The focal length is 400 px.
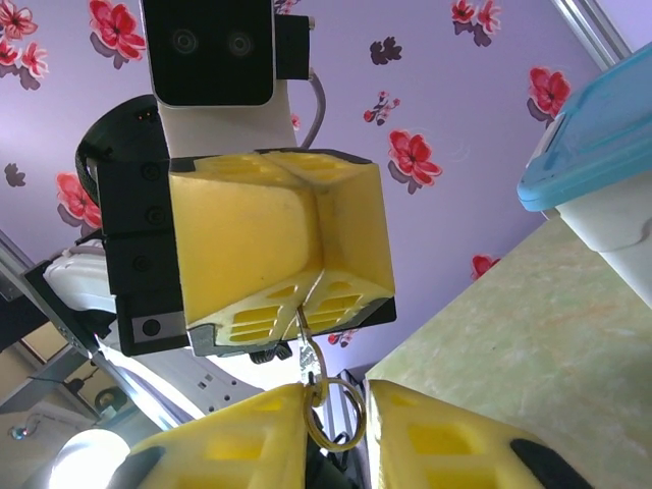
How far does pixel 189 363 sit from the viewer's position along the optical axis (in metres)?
0.418

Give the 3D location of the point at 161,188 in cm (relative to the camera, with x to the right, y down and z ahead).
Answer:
(-5.7, -1.9, 13.4)

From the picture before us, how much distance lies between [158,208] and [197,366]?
0.328 metres

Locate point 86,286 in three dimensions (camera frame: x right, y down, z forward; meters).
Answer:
(-0.228, 0.039, 0.370)

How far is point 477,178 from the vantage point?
0.732m

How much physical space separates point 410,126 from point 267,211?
69.6 centimetres

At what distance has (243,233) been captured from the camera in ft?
0.249

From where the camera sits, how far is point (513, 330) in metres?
0.493

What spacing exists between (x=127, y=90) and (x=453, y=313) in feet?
2.163

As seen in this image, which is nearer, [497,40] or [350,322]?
[350,322]

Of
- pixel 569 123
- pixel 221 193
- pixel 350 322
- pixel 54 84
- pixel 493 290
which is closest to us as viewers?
pixel 221 193

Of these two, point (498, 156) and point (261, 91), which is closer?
point (261, 91)

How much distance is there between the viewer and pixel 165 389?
16.15 inches

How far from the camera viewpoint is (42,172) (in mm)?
678

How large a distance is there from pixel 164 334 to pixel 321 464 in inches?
13.77

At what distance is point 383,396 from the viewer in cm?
8.0

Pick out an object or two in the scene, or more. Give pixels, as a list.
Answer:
- thin grey key (308,336)
- thin key ring (359,413)

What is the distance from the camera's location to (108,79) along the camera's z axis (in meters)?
0.665
